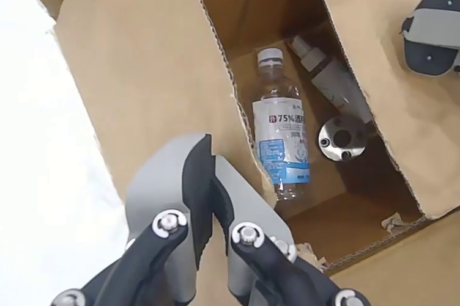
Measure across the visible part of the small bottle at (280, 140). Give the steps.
True size ≈ 17.3 cm
Edges: (270, 47), (287, 200)
Apparent size = √((287 − 270)² + (200 − 47)²) = 154 px
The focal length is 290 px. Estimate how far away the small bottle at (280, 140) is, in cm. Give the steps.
Depth = focal length × true size / apparent size = 290 × 17.3 / 154 = 32.6 cm
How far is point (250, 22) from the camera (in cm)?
31.1
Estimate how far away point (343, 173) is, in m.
0.363
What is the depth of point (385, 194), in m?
0.294
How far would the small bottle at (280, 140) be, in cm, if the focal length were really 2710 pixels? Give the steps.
Depth = focal length × true size / apparent size = 2710 × 17.3 / 154 = 304.4 cm
